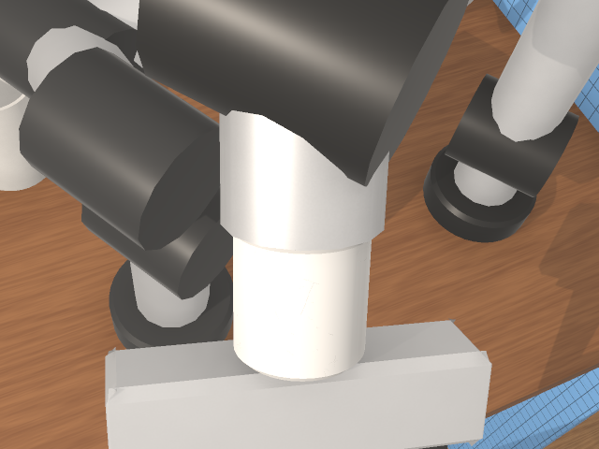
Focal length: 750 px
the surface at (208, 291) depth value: 23.9 inches
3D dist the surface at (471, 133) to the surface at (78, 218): 14.2 inches
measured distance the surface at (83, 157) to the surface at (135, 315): 9.9 inches
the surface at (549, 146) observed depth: 24.4 inches
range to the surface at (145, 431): 10.8 inches
